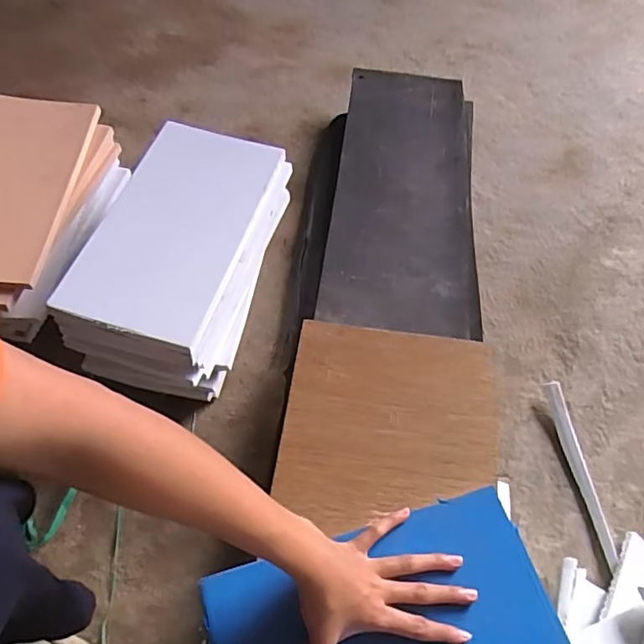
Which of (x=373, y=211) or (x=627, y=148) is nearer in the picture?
(x=373, y=211)

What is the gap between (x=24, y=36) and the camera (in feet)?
3.284

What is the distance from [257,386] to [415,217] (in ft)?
1.046

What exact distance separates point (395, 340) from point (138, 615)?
391 mm

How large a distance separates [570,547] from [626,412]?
18.9 cm

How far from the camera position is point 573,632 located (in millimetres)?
500

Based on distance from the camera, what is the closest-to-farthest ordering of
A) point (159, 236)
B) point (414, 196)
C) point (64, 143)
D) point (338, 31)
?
point (159, 236)
point (64, 143)
point (414, 196)
point (338, 31)

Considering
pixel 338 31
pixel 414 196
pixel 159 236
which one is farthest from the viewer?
pixel 338 31

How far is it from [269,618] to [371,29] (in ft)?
3.498

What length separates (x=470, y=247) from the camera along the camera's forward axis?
717 mm

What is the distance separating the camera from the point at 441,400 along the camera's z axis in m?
0.591

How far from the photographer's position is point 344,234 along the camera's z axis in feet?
2.340

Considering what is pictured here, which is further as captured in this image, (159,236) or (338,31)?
(338,31)

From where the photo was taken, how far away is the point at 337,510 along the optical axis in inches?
20.72

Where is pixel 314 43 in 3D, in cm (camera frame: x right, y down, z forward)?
(-1.5, -53.4, 103.3)

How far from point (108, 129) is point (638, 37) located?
1.079 meters

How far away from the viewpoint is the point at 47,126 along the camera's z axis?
677mm

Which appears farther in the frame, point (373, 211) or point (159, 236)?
point (373, 211)

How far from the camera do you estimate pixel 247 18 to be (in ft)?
3.440

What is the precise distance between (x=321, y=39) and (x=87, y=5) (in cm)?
46.2

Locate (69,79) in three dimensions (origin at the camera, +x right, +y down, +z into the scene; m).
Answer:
(-0.431, -0.414, 0.919)

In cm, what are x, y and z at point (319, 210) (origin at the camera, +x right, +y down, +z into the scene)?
(-0.3, -15.8, 76.6)

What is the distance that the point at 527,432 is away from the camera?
25.64 inches
